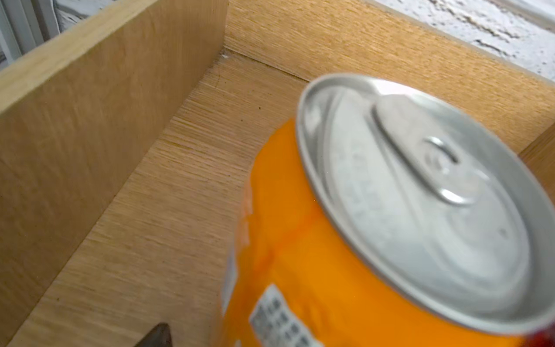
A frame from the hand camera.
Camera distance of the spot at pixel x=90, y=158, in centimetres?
13.5
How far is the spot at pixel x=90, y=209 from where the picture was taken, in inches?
5.8
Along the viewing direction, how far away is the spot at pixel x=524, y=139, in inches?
10.0
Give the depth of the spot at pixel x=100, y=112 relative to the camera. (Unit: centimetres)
13.1
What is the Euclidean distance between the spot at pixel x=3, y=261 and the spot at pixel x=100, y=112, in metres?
0.059
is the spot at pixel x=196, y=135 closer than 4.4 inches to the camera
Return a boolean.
False
